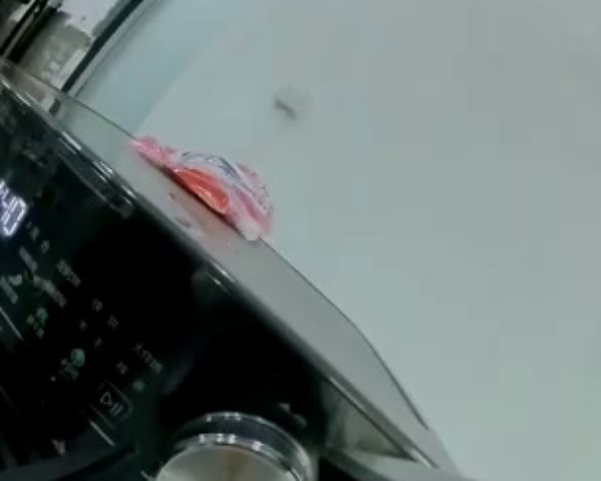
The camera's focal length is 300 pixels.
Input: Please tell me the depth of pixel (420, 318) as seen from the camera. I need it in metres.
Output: 0.852 meters.
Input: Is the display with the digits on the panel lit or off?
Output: The display is lit.
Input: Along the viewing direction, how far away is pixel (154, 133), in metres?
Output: 0.950 meters.
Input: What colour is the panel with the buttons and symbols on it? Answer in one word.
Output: Black
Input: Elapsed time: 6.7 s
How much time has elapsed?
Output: The elapsed time is 6.7 s.
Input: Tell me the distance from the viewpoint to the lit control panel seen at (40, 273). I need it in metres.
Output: 0.097 meters.
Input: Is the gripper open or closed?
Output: Can't tell from this view.
